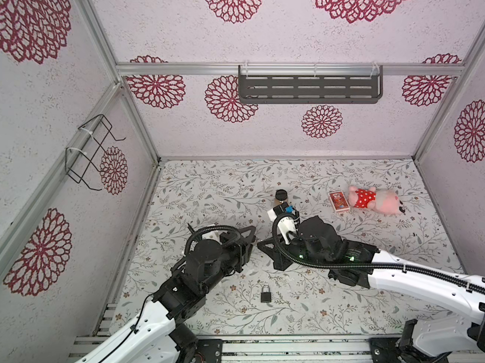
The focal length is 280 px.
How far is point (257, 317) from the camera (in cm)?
82.0
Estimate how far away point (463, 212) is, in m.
1.00
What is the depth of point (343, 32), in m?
0.87
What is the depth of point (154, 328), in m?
0.50
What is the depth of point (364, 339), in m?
0.79
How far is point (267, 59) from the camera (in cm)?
93.7
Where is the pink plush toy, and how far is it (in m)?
(387, 202), 1.008 m
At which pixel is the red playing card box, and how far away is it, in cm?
(338, 199), 107.0 cm
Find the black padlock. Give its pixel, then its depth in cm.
(265, 297), 85.0 cm
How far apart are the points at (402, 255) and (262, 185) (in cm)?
57.5
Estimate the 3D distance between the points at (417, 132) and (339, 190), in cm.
44.0
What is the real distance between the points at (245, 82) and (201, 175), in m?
0.44
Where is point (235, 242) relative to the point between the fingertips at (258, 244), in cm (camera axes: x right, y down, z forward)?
-5.1, -2.0, -6.7
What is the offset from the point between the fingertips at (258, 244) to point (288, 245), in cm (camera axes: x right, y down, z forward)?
7.3, -1.6, -7.8
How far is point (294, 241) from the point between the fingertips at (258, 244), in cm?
11.7
